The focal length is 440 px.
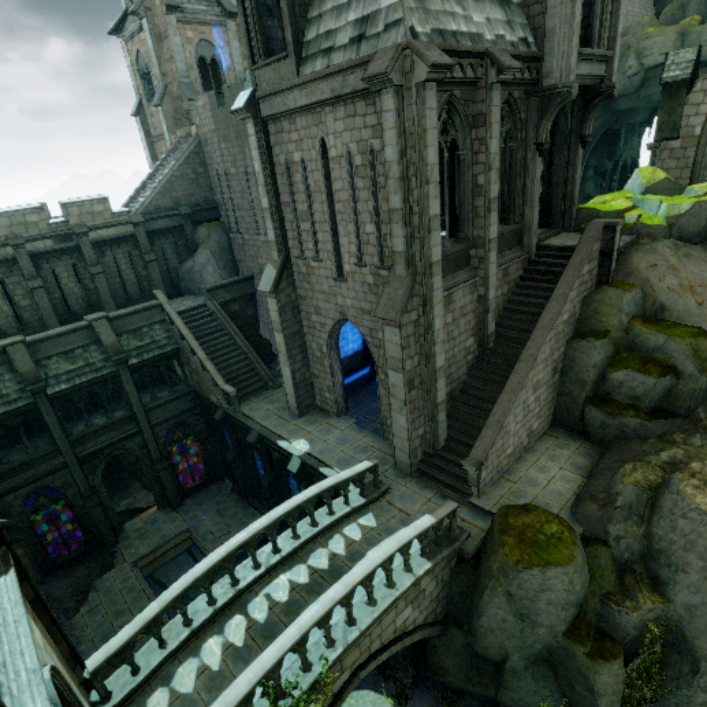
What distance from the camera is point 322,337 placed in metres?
18.3

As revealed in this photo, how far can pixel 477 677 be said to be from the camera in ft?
42.9

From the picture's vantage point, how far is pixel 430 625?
483 inches

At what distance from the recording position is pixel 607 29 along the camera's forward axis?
16.1m

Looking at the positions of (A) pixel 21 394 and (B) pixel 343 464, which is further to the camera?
(A) pixel 21 394

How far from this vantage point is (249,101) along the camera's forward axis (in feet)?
49.8

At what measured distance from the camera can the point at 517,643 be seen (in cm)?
1176

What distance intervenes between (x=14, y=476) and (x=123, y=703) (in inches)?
553

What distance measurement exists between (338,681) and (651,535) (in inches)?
343

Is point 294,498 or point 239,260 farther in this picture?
point 239,260

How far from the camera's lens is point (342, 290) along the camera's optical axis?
16.2 m

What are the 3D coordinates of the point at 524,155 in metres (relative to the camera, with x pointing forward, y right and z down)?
(16.21, 6.24, -7.23)

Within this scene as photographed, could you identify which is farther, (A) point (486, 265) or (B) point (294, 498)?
(A) point (486, 265)

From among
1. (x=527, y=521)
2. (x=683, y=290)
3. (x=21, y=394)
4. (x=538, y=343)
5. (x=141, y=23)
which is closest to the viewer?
(x=527, y=521)

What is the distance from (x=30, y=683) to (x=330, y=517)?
835cm

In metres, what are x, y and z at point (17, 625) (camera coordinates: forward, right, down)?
(6.60, -5.17, 4.19)

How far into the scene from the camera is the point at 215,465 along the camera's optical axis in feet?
84.4

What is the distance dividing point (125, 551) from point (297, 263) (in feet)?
56.4

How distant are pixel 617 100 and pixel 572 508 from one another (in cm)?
4034

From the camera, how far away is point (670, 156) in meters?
20.2

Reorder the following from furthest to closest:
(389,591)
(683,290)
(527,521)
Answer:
(683,290)
(527,521)
(389,591)

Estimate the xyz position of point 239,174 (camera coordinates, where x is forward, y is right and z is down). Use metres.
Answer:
(24.44, -6.29, -9.88)

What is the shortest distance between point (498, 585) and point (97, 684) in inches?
381
